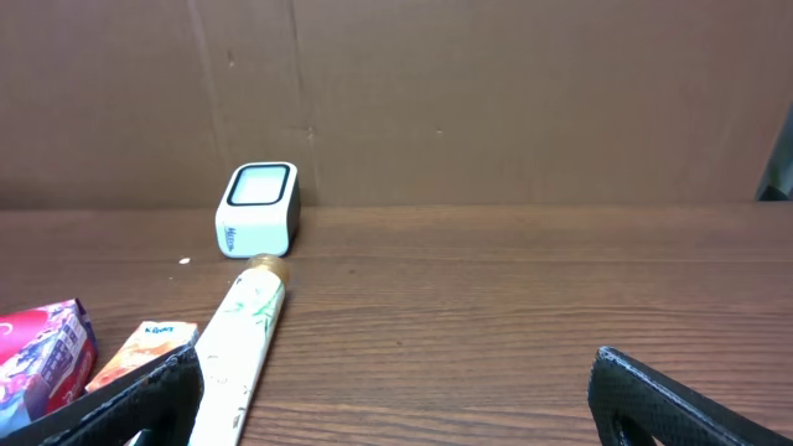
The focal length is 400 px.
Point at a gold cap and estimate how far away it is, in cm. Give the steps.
Position in the image: (268, 262)
Opposite edges: (252, 257), (289, 275)
Size in the image = sqrt((289 - 252)^2 + (275 - 257)^2) = 41 px
Real size ≈ 4.4 cm
Distance = focal length * real size / size in the image = 400 * 4.4 / 41 = 42.9 cm
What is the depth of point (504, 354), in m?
0.345
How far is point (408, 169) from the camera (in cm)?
62.3
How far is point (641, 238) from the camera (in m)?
0.513
